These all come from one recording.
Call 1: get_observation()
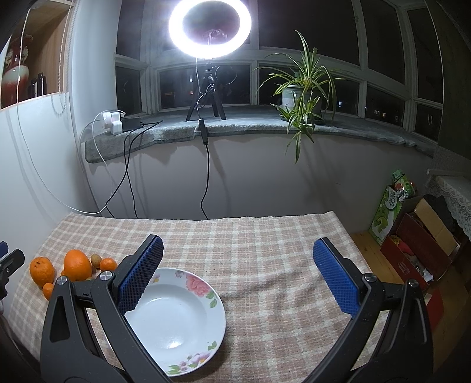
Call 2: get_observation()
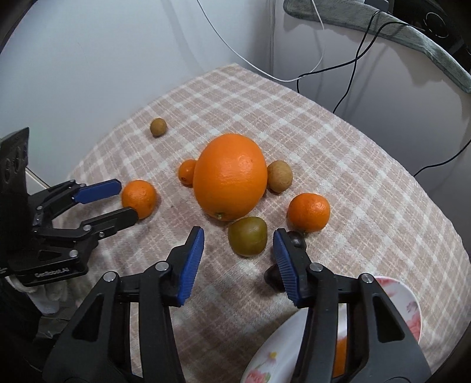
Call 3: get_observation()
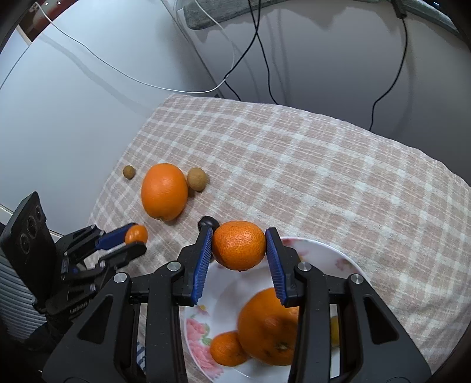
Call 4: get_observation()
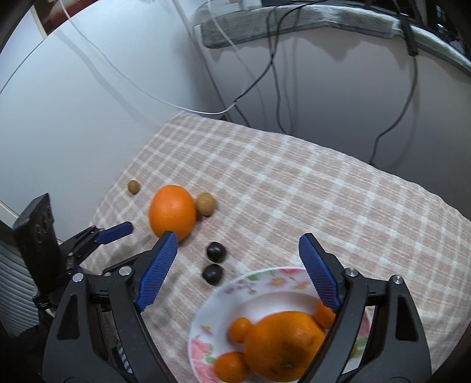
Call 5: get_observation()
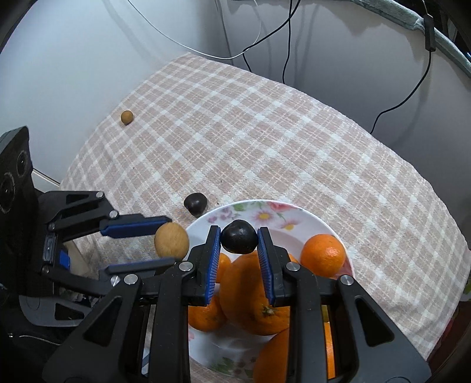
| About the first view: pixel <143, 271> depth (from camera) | 0.079 m. |
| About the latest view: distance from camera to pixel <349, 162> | 0.194 m. |
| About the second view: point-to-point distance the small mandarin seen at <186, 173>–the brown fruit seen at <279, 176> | 0.092 m. |
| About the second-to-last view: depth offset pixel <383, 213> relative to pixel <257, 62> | -0.173 m. |
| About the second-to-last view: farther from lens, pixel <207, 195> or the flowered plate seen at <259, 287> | Pixel <207, 195>. |
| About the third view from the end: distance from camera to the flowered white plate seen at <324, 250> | 0.133 m. |
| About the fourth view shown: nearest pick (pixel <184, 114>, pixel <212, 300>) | Pixel <212, 300>. |
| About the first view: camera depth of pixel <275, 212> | 0.600 m. |
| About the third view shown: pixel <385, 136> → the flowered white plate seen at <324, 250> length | 0.366 m. |
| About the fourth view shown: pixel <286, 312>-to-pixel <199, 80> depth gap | 0.328 m. |
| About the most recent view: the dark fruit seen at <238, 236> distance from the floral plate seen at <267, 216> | 0.061 m. |
